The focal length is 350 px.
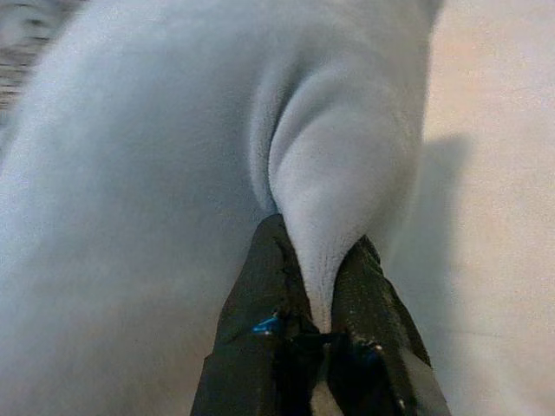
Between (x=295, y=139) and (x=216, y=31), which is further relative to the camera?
(x=216, y=31)

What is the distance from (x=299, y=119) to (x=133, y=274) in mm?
62

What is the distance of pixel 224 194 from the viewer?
0.344 feet

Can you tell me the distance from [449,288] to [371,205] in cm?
20.9

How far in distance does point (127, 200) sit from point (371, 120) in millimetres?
73

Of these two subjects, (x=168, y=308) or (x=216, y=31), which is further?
(x=216, y=31)

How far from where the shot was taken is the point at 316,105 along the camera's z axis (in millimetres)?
96

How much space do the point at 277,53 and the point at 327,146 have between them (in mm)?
39

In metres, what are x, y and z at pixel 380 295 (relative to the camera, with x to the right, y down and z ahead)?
(0.019, 0.017, 0.065)

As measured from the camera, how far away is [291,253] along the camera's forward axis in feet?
0.233

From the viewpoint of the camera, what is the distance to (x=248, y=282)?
6.7 centimetres

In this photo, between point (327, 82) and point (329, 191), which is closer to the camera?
point (329, 191)

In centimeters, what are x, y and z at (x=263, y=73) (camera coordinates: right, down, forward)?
(-0.5, -4.0, 10.7)

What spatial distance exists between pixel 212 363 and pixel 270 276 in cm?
1.8

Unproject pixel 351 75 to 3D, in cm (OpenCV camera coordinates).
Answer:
(2.2, -3.7, 10.3)

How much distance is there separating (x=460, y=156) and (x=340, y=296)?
318 mm

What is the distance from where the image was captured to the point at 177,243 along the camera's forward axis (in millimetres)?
101

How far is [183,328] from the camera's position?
89 millimetres

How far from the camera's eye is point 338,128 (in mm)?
91

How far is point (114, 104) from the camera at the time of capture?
0.114 metres

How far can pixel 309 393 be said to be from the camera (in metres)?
0.063
